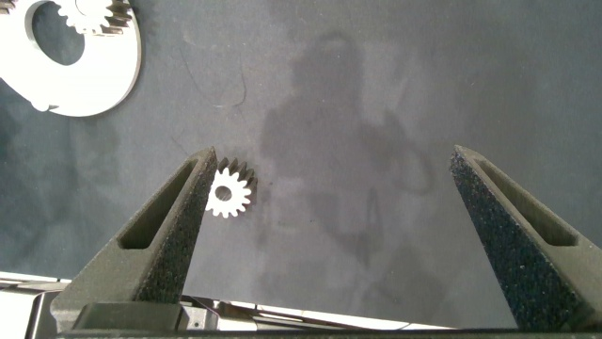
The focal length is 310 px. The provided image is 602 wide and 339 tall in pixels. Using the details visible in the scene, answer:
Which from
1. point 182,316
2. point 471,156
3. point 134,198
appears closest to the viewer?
point 182,316

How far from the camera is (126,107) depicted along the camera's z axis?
0.285m

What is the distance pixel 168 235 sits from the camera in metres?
0.081

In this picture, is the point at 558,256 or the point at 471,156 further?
the point at 471,156

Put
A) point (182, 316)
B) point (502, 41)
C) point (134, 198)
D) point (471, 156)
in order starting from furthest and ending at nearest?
point (134, 198) → point (502, 41) → point (471, 156) → point (182, 316)

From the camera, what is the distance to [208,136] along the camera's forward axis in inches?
11.42

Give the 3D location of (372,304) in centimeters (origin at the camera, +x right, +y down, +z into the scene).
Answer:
(7.8, 15.5, 35.0)

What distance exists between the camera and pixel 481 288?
1.098 ft

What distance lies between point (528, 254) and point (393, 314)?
1.028ft

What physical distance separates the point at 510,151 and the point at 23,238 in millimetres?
522

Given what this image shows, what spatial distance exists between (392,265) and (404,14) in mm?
244

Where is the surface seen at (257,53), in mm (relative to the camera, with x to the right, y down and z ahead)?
(-41, -100, 262)

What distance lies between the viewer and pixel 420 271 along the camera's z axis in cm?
33.1

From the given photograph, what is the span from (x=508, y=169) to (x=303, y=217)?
0.202 m

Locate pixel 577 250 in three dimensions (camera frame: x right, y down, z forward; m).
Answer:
(0.067, 0.020, 0.075)

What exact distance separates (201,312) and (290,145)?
297 millimetres

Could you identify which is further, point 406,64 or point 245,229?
point 245,229

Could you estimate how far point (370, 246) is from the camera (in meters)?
0.323

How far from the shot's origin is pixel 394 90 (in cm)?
26.7

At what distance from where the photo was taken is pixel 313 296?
350mm

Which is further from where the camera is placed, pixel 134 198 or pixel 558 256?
pixel 134 198

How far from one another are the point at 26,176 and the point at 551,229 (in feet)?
1.403

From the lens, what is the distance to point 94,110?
27.7 centimetres
